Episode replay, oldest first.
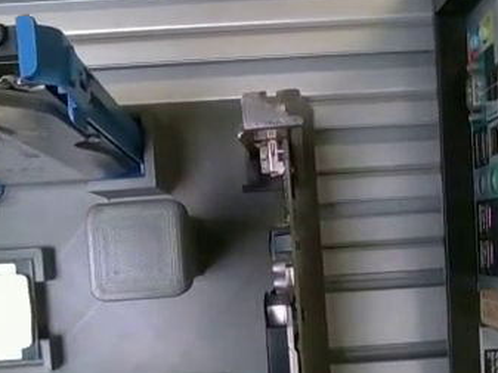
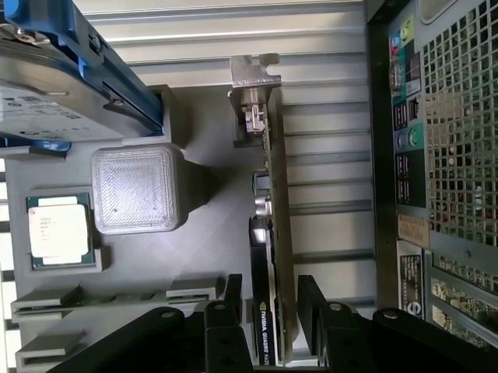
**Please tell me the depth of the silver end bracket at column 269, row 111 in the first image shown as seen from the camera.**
Roughly 19 cm from the viewpoint.

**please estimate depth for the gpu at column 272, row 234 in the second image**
About 16 cm from the camera.

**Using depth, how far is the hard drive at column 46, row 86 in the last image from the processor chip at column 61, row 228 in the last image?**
I get 14 cm.

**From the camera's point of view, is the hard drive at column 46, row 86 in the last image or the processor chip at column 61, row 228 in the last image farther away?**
The processor chip, by depth.

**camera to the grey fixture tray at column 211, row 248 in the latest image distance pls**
Looks like 24 cm.

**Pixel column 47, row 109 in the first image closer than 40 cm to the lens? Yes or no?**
Yes

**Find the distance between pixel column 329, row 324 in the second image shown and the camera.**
Approximately 10 cm.

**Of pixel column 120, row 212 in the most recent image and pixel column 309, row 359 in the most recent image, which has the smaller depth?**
The nearer one is pixel column 120, row 212 in the most recent image.

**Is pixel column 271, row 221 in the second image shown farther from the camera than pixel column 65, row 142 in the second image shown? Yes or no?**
No

